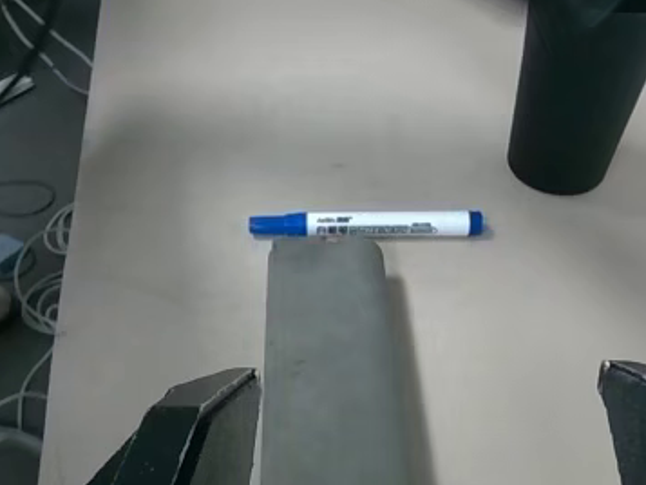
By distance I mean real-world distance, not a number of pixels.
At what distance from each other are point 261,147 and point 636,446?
36.9 centimetres

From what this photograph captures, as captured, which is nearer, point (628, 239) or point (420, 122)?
point (628, 239)

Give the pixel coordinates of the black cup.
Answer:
(596, 60)

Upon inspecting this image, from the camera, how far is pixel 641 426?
87 mm

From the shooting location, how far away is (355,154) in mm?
434

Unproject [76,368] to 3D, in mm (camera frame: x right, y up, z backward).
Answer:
(-111, -57, -323)

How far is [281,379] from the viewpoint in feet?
0.954

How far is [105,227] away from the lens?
15.35 inches

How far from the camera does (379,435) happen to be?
26.8 cm

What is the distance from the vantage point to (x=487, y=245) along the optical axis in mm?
380

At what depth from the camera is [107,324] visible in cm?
34.0

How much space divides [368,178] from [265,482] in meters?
0.209

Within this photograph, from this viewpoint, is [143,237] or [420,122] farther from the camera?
[420,122]

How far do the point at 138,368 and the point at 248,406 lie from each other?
24.0 cm

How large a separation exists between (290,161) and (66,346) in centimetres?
16.9

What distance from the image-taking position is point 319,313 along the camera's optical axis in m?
0.315

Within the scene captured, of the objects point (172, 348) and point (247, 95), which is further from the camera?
point (247, 95)

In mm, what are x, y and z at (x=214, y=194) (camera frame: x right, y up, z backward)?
(-60, 26, -407)
